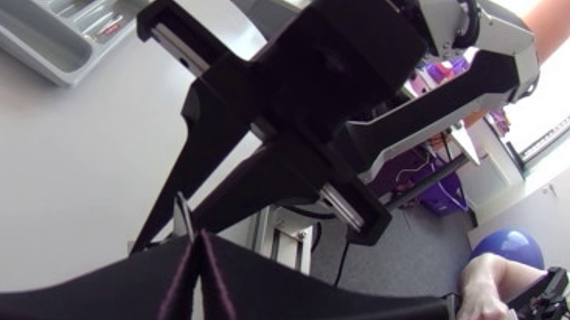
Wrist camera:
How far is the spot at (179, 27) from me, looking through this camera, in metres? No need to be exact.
0.15 metres
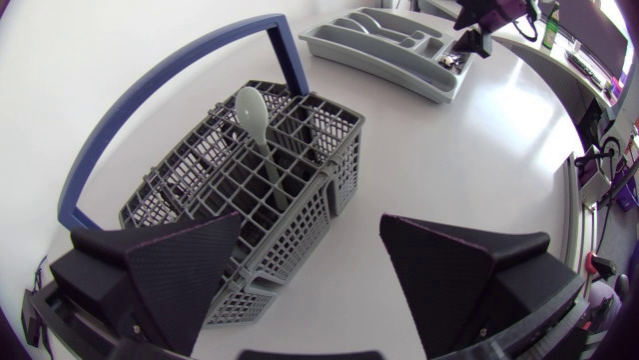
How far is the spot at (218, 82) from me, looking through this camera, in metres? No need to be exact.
0.50 metres
